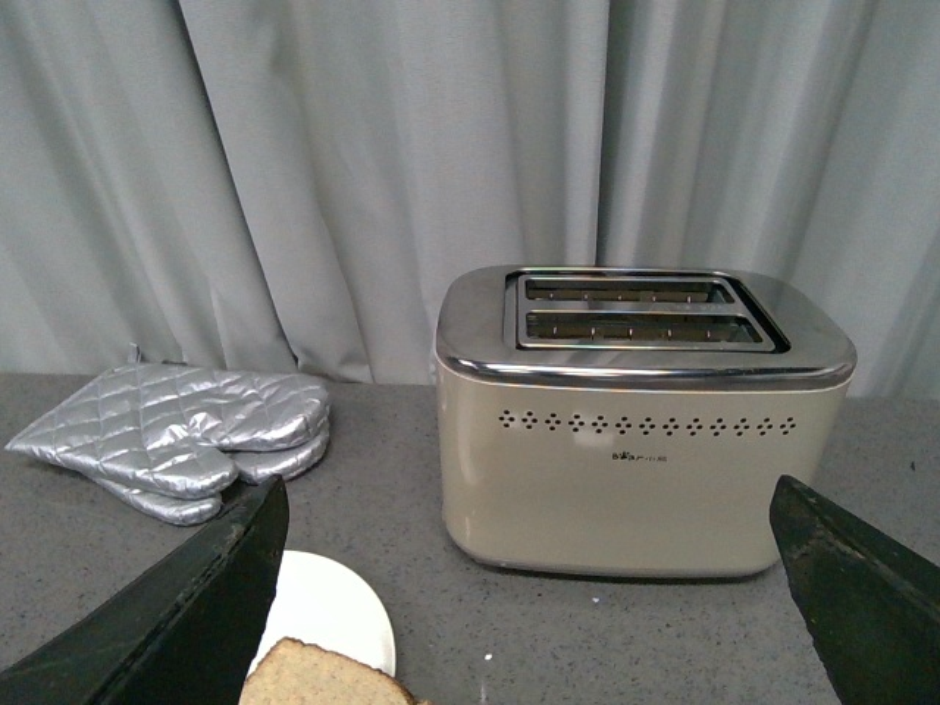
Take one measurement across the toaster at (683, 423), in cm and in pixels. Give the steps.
Real size ≈ 22.9 cm
Opposite edges: (438, 418), (831, 427)
Size in the image = √((831 - 438)² + (427 - 418)²) = 393 px
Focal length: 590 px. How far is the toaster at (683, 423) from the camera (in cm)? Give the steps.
Depth = focal length × real size / size in the image = 590 × 22.9 / 393 = 34.4 cm
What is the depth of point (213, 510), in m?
0.458
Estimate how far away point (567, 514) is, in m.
0.369
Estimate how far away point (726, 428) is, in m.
0.326
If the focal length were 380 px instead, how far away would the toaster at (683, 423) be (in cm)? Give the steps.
Depth = focal length × real size / size in the image = 380 × 22.9 / 393 = 22.1 cm
